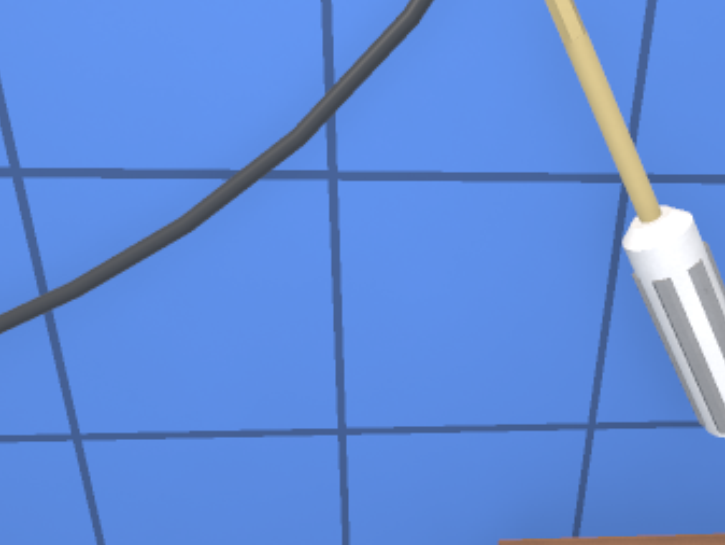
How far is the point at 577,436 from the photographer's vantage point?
0.488 ft

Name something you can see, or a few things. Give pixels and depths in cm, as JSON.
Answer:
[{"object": "screwdriver", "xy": [670, 261], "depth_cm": 11.9}]

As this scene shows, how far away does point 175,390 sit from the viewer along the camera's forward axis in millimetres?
147

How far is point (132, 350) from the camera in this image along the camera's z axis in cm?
14.4

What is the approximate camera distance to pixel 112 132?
129 mm

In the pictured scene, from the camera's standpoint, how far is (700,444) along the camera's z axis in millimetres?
149

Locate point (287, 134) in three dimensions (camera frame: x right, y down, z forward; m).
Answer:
(-0.013, -0.025, 0.126)

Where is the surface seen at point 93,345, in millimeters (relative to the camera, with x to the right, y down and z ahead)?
(-55, 15, 143)

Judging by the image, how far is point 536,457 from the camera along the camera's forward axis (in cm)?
15.1

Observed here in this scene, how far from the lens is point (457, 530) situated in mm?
159

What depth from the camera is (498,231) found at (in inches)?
5.23
